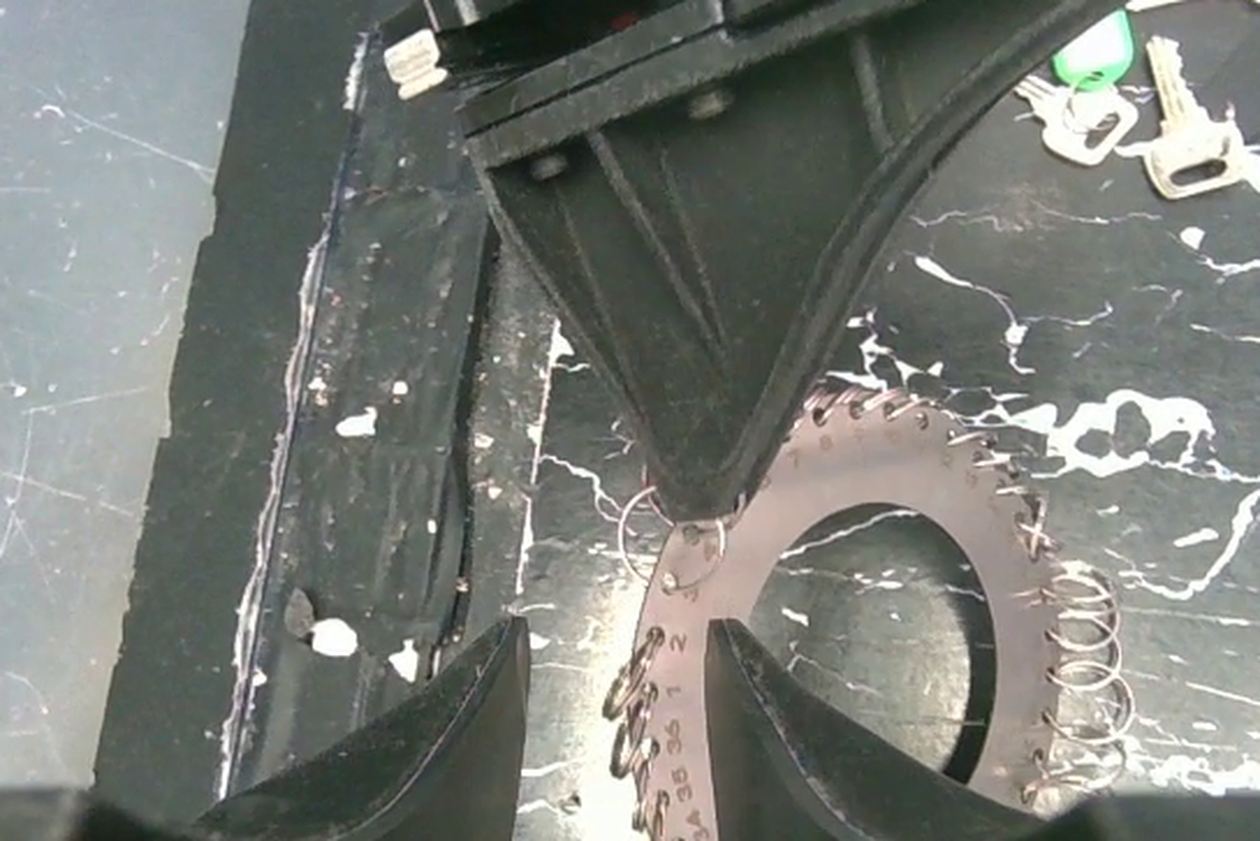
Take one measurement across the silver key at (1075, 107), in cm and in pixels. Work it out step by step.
Physical span ≈ 2.2 cm
Opposite edges: (1042, 141), (1093, 90)
Apparent span = sqrt((1093 - 1042)^2 + (141 - 90)^2) = 72 px
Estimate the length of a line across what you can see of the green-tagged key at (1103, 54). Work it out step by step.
Physical span ≈ 2.4 cm
Opposite edges: (1065, 82), (1131, 35)
Apparent span = sqrt((1131 - 1065)^2 + (82 - 35)^2) = 81 px
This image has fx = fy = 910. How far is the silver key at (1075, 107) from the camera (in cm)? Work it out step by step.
Distance = focal length * physical span / apparent span = 910 * 2.2 / 72 = 27.8 cm
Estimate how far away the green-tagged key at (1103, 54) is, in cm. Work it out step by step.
Distance = focal length * physical span / apparent span = 910 * 2.4 / 81 = 27.0 cm
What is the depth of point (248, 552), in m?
0.325
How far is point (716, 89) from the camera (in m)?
0.124
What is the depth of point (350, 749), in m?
0.091
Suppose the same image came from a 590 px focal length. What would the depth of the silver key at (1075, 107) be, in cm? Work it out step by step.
Distance = focal length * physical span / apparent span = 590 * 2.2 / 72 = 18.0 cm
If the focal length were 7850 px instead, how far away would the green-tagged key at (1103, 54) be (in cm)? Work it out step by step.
Distance = focal length * physical span / apparent span = 7850 * 2.4 / 81 = 232.6 cm
